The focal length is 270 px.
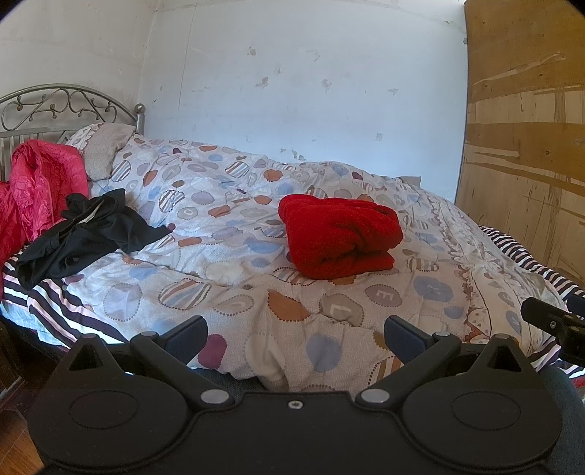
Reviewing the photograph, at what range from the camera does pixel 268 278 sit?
386 millimetres

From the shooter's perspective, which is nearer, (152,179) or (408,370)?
(408,370)

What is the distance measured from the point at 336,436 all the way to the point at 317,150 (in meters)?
1.729

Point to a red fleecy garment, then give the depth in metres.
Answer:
[340, 236], 0.396 metres

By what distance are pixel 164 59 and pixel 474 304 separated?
7.303 feet

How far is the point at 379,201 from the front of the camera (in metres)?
0.802

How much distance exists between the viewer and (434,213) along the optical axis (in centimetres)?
79.6

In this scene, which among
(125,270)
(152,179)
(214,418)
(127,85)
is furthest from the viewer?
(127,85)

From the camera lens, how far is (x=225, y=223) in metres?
0.588

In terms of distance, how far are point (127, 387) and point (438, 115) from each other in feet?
6.362

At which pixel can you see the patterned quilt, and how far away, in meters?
(227,256), 0.447 meters

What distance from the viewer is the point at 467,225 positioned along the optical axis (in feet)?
2.471

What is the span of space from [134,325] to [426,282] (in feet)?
1.452

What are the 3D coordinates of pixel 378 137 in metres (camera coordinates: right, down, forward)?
(0.517, -0.724, 1.557)

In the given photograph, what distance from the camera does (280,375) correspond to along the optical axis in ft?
0.850

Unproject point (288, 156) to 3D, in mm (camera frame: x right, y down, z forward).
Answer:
(-45, -610, 1661)

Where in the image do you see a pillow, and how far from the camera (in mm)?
(106, 150), 722 mm

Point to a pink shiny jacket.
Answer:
(40, 186)

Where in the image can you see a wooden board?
(527, 146)

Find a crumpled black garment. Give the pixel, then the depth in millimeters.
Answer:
(88, 230), 408 millimeters

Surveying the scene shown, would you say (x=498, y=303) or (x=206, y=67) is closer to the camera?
(x=498, y=303)

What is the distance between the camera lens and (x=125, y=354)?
0.255 ft

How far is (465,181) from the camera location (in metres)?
1.481
